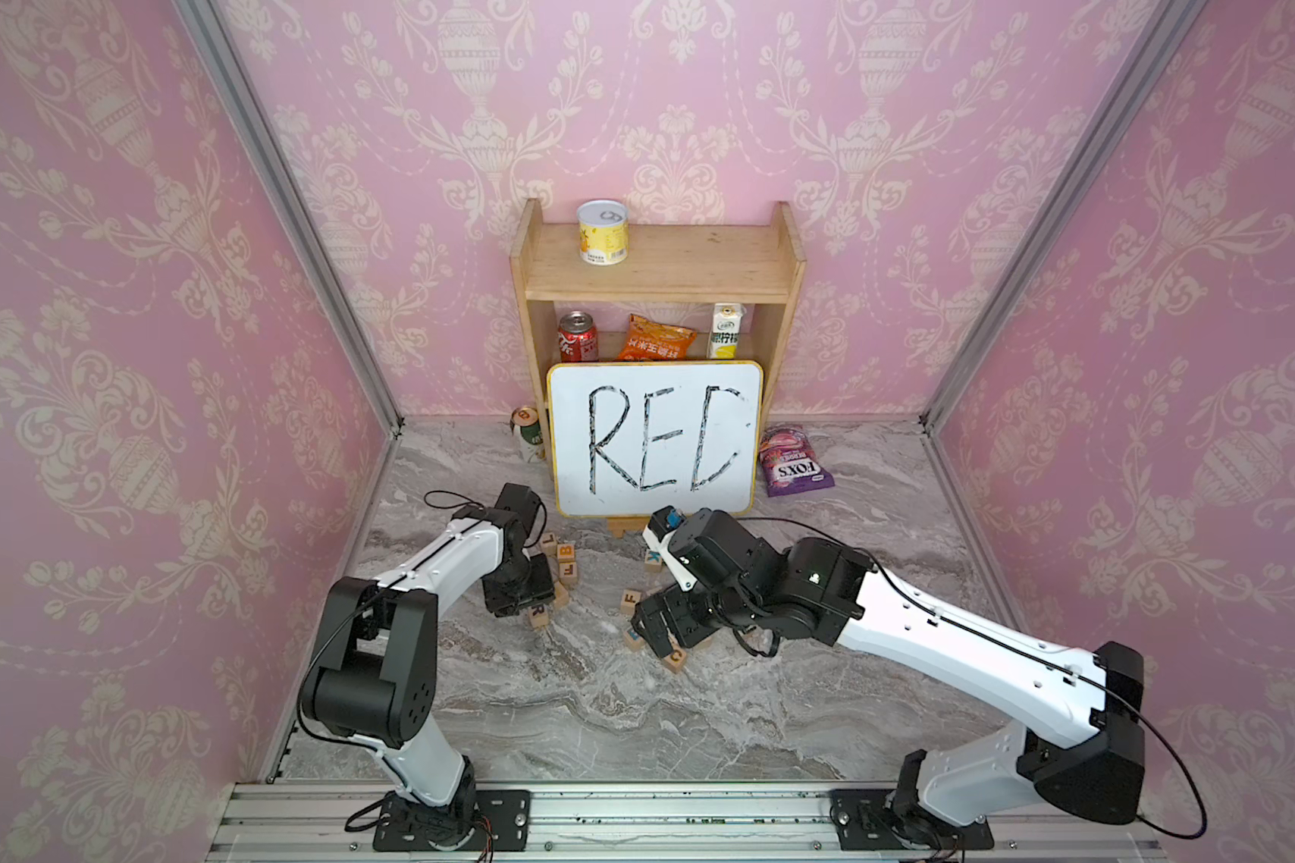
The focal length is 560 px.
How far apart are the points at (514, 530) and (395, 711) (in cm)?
26.9
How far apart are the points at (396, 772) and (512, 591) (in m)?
0.278
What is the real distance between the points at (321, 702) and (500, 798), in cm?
39.8
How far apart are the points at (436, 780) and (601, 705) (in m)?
0.292
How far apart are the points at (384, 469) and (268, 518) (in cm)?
36.5
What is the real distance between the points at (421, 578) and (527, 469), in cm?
62.7
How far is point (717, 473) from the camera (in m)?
0.983
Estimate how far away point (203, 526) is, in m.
0.734
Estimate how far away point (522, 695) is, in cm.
86.6
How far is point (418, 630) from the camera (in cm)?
47.3
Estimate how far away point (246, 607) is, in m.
0.815
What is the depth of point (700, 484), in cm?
98.9
